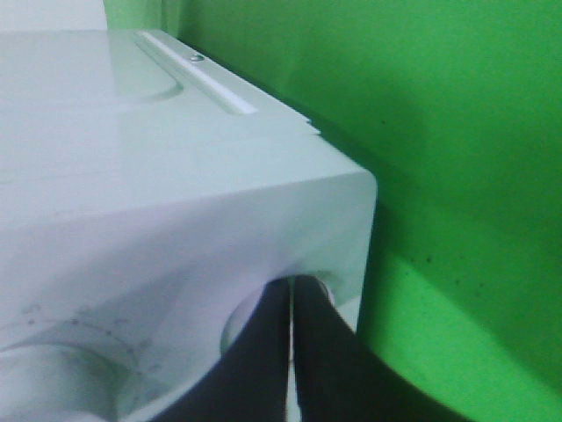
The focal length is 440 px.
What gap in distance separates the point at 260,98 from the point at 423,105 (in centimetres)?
6.9

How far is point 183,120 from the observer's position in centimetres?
13.8

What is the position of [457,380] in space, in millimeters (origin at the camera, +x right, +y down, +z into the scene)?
(49, 51, 123)

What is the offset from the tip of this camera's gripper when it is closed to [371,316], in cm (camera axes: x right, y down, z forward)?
(3.1, 1.1, 3.4)

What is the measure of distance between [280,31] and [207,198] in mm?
116

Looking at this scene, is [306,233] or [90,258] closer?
[90,258]

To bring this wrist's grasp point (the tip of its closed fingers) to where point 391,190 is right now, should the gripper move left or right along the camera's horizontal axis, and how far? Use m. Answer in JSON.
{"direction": "right", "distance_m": 0.034}

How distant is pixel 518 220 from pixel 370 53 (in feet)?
0.22

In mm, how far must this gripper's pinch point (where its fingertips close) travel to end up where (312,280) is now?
14

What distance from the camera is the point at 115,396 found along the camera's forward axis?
10.1cm

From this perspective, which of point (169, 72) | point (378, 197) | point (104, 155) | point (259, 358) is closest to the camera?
point (259, 358)

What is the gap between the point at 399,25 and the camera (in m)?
0.12

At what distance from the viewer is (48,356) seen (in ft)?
0.29

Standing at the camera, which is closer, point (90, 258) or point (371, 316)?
point (90, 258)

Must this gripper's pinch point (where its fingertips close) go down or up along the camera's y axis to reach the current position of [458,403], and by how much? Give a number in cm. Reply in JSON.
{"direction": "down", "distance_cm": 2.6}

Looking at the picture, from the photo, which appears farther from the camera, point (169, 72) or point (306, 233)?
point (169, 72)

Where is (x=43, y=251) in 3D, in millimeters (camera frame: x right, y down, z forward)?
(-46, 11, 85)

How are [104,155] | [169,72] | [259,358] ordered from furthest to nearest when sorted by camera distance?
[169,72]
[104,155]
[259,358]

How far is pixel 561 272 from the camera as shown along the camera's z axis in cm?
9.3

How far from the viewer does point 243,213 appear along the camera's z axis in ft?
0.33

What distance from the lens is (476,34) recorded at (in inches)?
4.03

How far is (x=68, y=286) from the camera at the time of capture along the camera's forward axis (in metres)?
0.09

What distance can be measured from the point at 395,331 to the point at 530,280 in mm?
55

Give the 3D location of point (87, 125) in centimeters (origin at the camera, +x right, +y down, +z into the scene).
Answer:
(-5.5, -2.0, 12.6)

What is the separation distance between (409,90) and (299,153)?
36mm

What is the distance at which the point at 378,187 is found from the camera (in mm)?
141

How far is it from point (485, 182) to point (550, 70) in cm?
2.8
